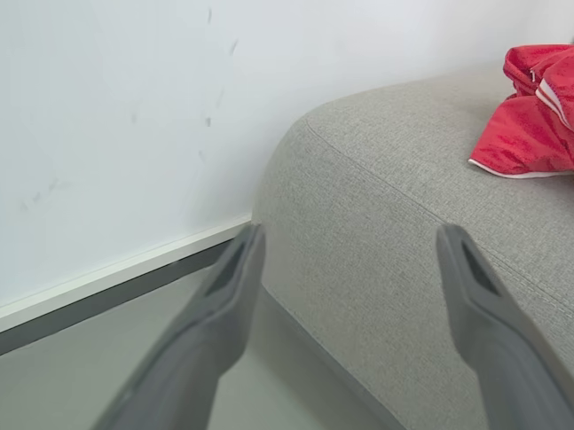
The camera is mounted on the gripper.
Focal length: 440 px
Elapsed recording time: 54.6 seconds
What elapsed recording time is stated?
54.6 seconds
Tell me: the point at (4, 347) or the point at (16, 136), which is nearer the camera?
The point at (16, 136)
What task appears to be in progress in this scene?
Possibly picking up a cloth item
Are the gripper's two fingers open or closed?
The two fingers are open, with a clear gap between them.
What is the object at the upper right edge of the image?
It is a piece of red fabric with white trim, possibly a garment.
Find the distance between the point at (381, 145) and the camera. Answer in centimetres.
42.4 cm
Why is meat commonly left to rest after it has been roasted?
Resting allows the juices to redistribute so that the meat remains moist when it is carved.
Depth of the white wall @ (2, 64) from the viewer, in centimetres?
39.8 cm
